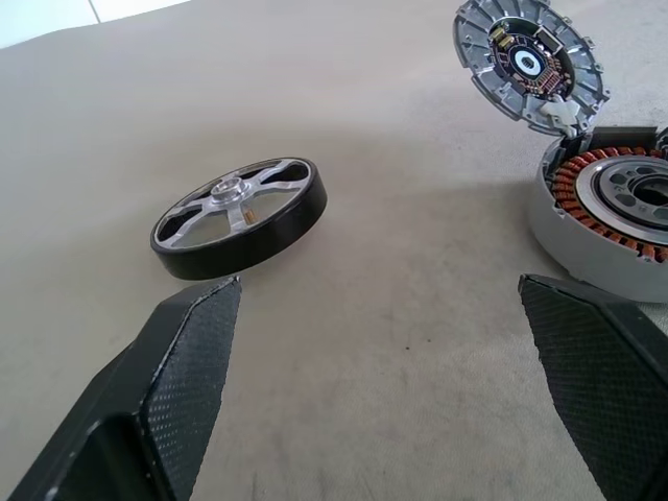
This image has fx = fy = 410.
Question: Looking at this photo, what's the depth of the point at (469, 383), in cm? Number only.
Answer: 14.3

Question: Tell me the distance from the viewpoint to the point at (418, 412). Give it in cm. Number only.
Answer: 13.9

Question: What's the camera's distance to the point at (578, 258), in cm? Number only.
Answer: 16.3

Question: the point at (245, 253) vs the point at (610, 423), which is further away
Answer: point at (245, 253)

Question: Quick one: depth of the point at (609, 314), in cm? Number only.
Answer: 7.1

